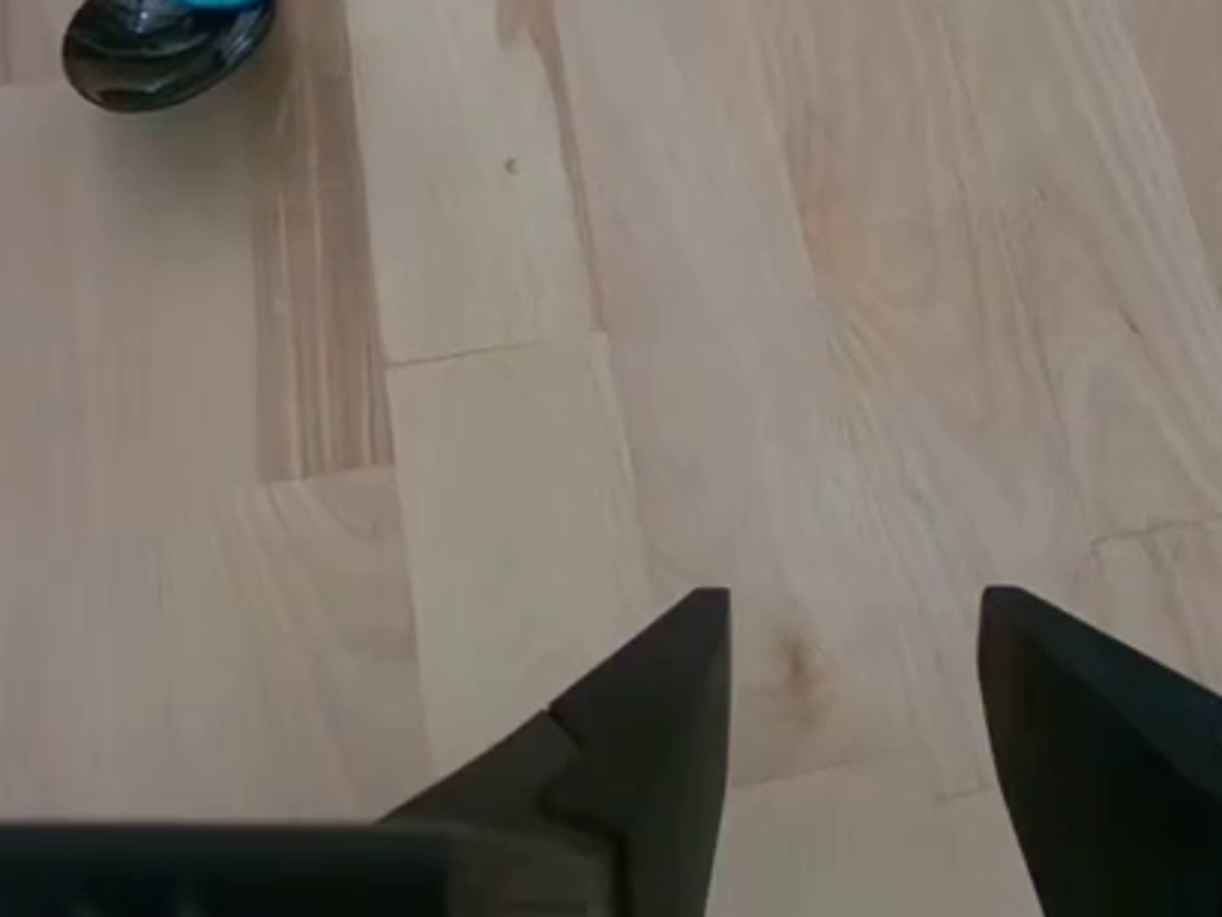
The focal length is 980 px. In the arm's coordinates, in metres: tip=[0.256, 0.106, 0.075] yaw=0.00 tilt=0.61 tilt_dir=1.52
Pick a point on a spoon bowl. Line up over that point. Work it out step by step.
Spoon bowl: pixel (169, 34)
Going straight down, the gripper lands at: (795, 659)
Error right in the image ~ -0.130 m
Error up in the image ~ 0.122 m
Image right, in the arm's axes = (cos(yaw), sin(yaw)) = (cos(0.00), sin(0.00)) = (1.000, 0.000)
Image up, in the arm's axes = (-sin(yaw), cos(yaw)) = (0.000, 1.000)
Move = error right * image right + error up * image up = -0.130 * (1.000, 0.000) + 0.122 * (0.000, 1.000) = (-0.130, 0.122) m
Goal = tip + move = (0.256, 0.106) + (-0.130, 0.122) = (0.126, 0.228) m
Length of the move = sqrt((-0.130)**2 + 0.122**2) = 0.178 m
Already lined up (within 0.02 m)? 0.178 >= 0.02, so no
